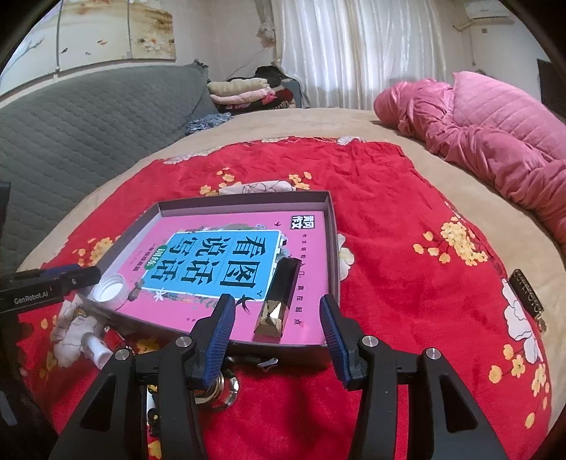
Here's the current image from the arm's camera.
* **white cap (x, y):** (110, 288)
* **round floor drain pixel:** Not in this picture
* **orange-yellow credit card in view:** Nope
